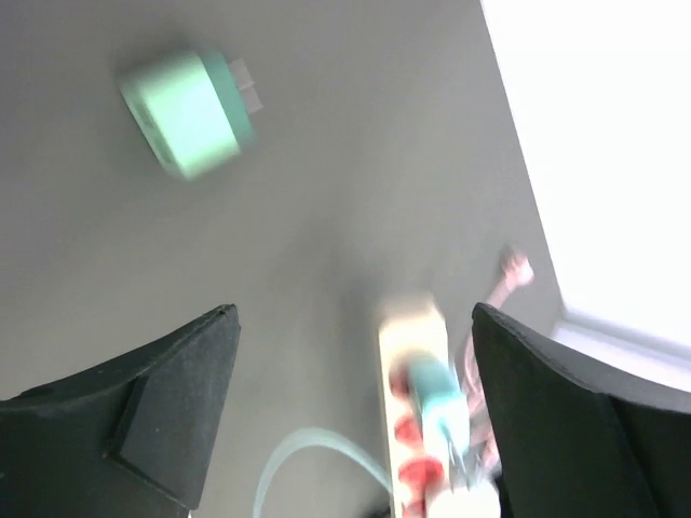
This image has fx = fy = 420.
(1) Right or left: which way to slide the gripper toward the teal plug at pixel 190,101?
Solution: Left.
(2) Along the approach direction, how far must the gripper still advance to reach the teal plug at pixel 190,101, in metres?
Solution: Roughly 0.096 meters.
